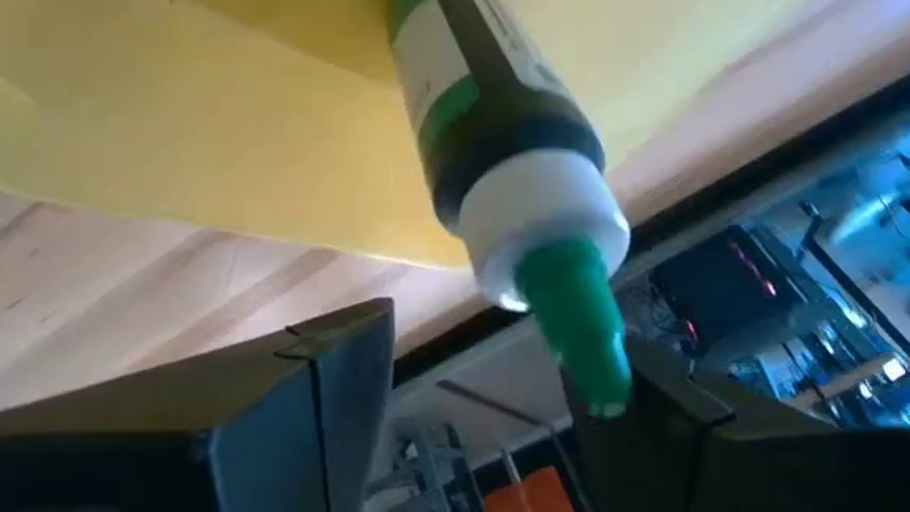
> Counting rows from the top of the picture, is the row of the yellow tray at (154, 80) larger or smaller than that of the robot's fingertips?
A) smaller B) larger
A
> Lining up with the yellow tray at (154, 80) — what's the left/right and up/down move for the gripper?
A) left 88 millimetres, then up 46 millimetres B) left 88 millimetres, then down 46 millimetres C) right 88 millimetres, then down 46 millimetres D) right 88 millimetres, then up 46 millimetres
A
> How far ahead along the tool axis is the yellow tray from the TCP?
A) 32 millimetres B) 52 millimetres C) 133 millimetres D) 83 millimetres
B
